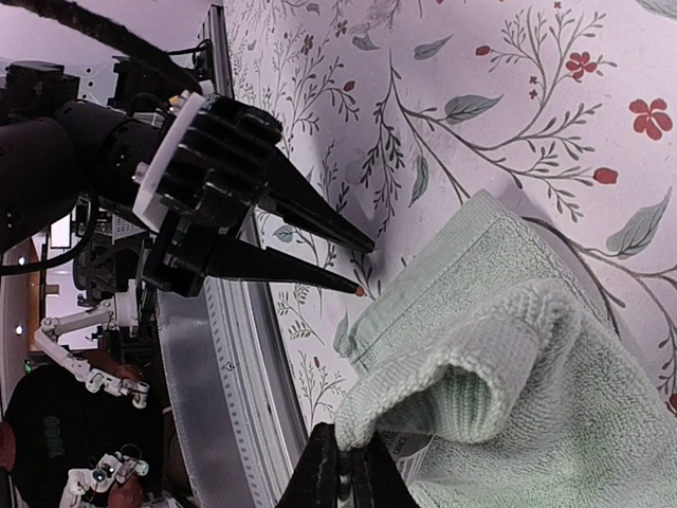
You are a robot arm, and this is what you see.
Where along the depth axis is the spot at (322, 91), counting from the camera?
24.6 cm.
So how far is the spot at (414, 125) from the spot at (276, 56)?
Around 20.2 cm.
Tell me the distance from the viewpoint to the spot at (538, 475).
I'd say 11.2 cm.
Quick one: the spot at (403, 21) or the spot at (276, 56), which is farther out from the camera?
I think the spot at (276, 56).
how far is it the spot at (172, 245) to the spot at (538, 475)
It's about 18.9 cm.
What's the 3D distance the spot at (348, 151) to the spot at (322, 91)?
The distance is about 6.2 cm.
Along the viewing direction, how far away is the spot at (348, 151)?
Its depth is about 22.2 cm.
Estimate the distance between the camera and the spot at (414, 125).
18.0 cm, roughly.
